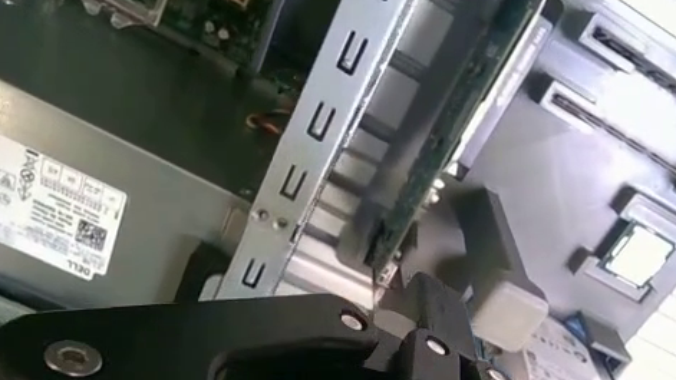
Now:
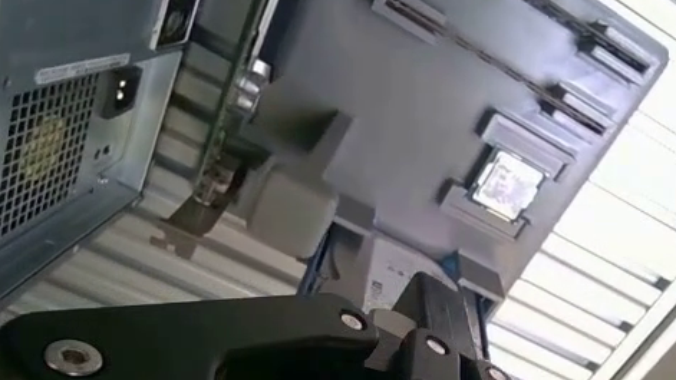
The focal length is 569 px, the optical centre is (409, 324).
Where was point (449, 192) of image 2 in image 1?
[584, 262]
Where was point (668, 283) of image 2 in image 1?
out of view
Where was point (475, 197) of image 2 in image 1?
[608, 266]
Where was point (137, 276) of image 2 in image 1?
hidden
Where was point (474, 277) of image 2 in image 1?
[605, 340]
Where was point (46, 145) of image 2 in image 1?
hidden
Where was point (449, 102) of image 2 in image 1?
[592, 182]
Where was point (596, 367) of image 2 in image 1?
out of view
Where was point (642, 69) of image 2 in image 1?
out of view
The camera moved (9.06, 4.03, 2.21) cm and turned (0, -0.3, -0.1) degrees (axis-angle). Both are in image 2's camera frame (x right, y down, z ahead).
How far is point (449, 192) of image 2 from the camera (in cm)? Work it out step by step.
Match in image 1: (584, 262)
Lens distortion: small
Corrected for the turn = (584, 262) rotated by (0, 0.3, 0.1) degrees = (587, 262)
Shift in x = 587 - 449 = 138 px
Pixels from centre = 587 - 409 = 178 px
Depth = (focal length × move right - pixels from centre × move ahead) / shift = (569 × 9.06 - 178 × 2.21) / 138 = (5155.14 - 393.38) / 138 = 4761.76 / 138 = 34.5 cm
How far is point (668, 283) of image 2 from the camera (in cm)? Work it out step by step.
Match in image 1: out of view, so can't triangulate
Estimated depth ≈ 39.2 cm
